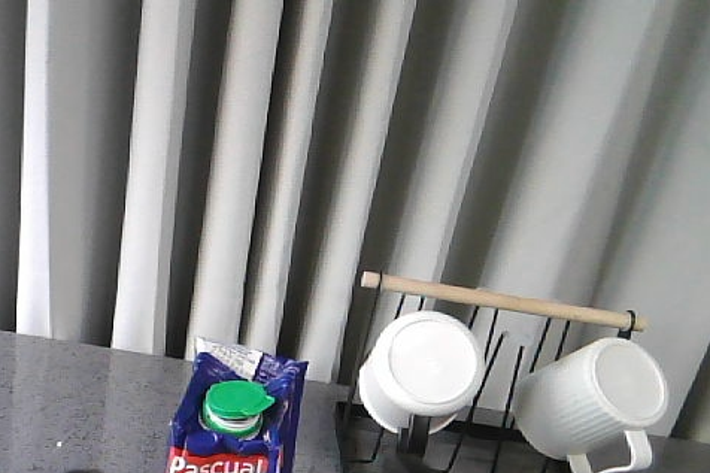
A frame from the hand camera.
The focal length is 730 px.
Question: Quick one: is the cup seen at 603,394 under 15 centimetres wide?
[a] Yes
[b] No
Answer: a

